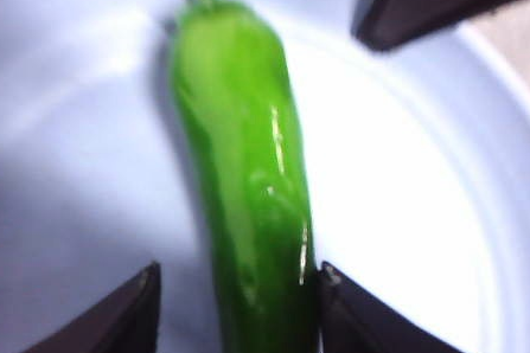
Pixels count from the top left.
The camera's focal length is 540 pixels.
For someone facing the lens head-on, which arm, right or left, could reach the plate at pixel (24, 174) without crossing their body?
Answer: right
If this photo were mirrored left to right, would the part of the plate at pixel (24, 174) end up on the left half?
Answer: no
